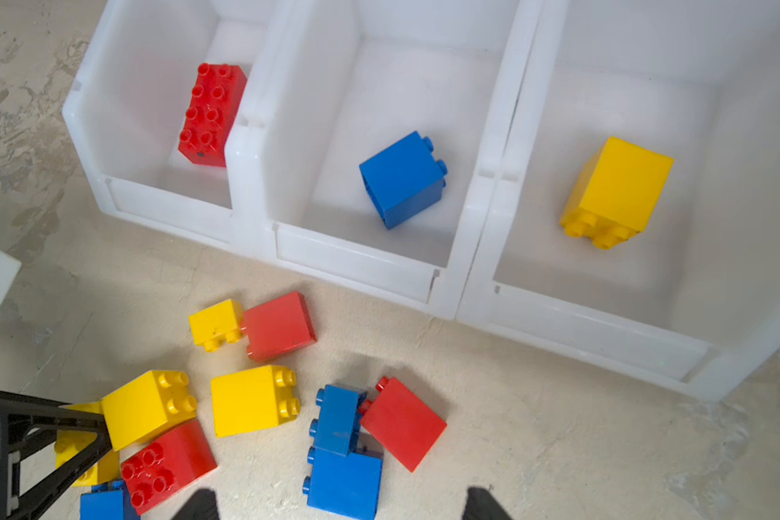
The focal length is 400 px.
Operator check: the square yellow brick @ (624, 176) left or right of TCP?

Right

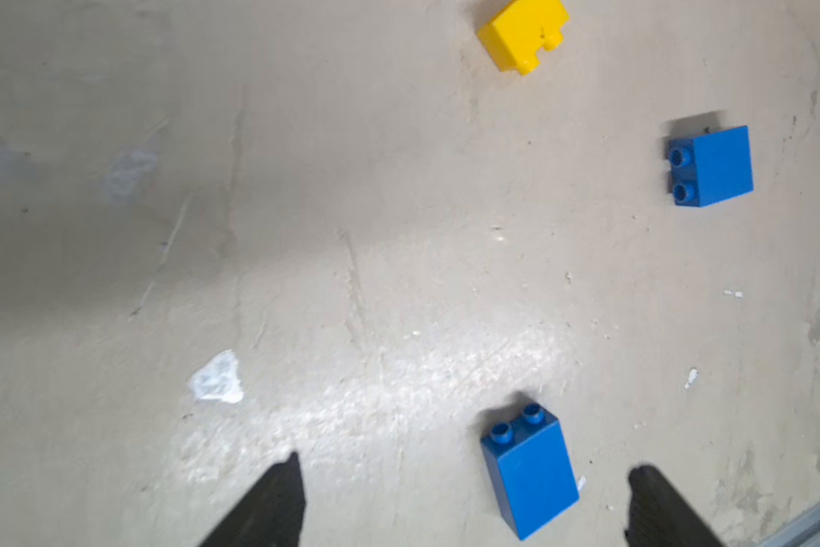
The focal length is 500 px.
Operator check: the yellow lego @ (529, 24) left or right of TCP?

Right

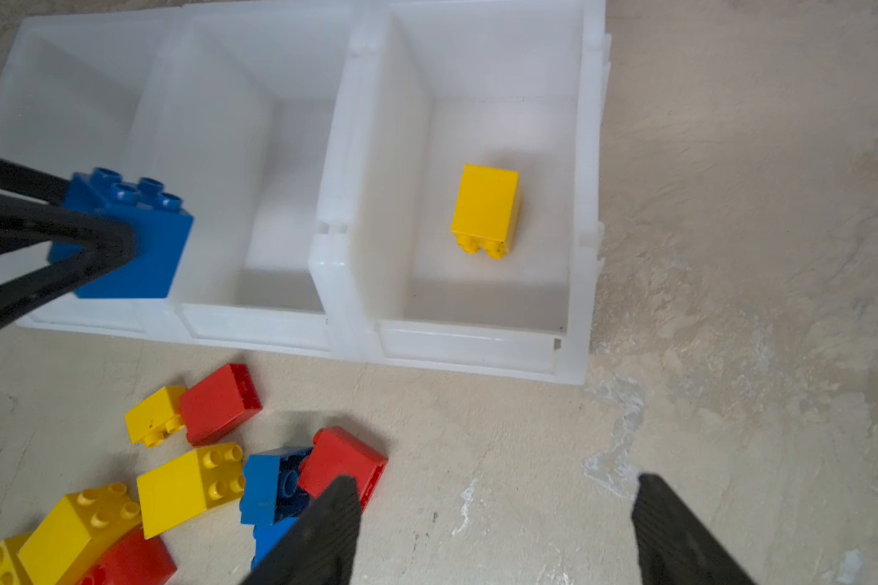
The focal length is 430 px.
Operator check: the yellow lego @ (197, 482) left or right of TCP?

Left

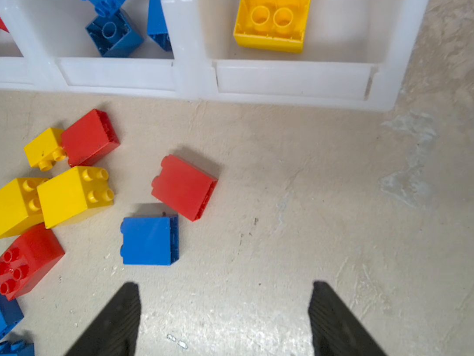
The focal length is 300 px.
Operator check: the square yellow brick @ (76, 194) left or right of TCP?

Left

